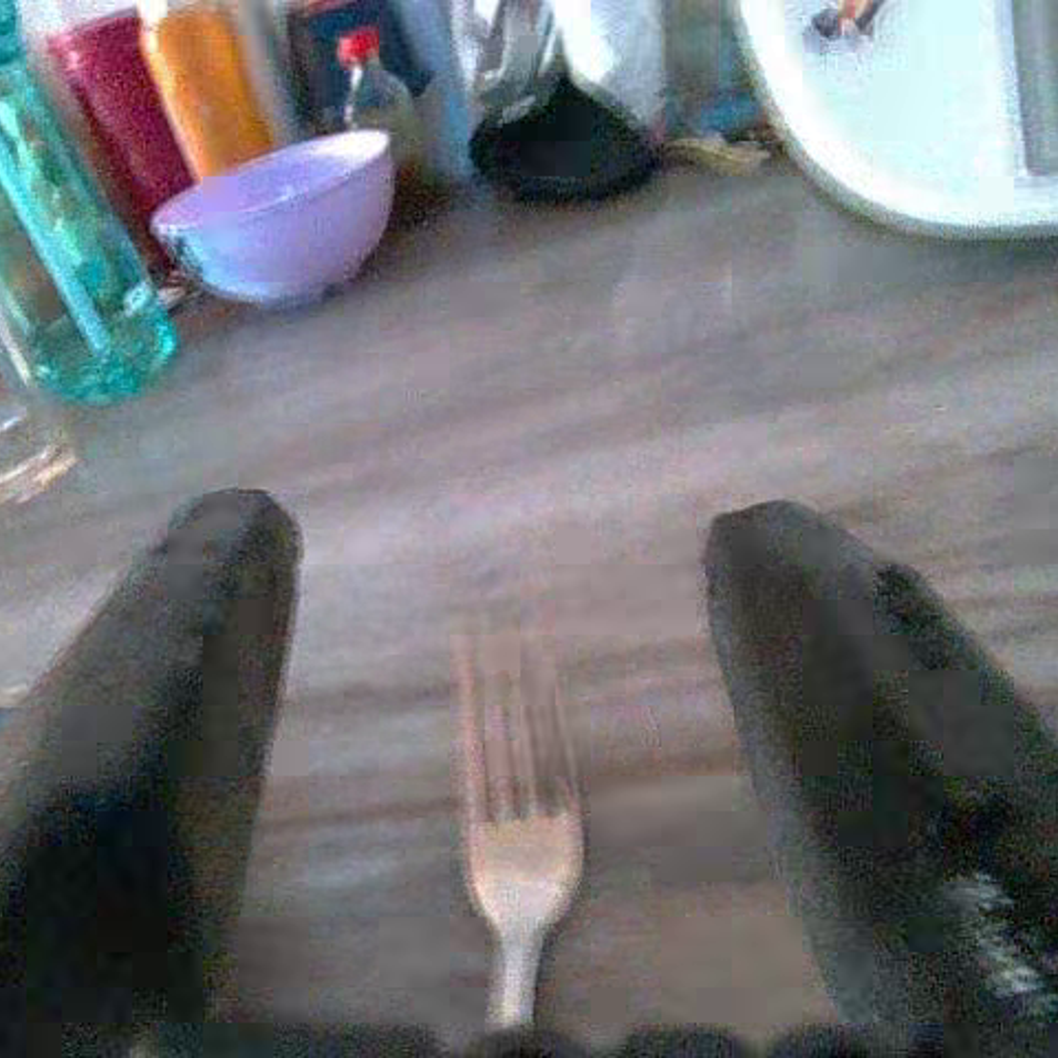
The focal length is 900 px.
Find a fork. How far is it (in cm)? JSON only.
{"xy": [521, 770], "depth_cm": 18.5}
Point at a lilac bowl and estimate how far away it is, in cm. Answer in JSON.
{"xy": [276, 230], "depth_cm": 44.1}
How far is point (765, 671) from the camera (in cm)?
8.9
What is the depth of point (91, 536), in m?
0.332
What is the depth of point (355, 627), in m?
0.240
